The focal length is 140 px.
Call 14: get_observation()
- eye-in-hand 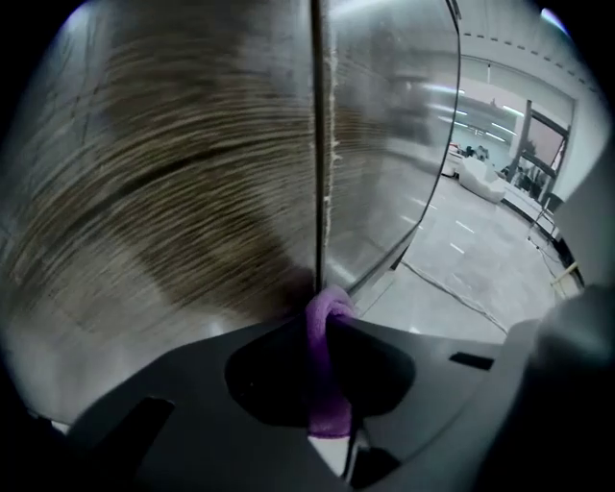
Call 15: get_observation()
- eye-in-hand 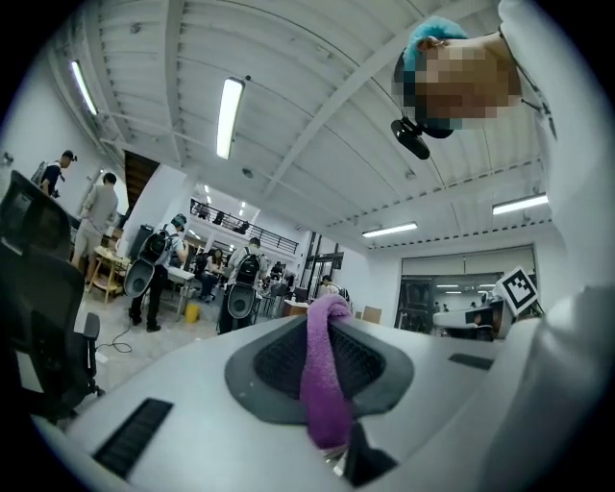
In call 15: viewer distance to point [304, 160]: 198.6 centimeters.
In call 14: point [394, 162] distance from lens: 9.4 centimeters.
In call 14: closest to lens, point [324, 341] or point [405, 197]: Point [324, 341].
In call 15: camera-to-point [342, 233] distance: 420.0 centimeters.
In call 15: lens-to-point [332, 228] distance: 397.1 centimeters.
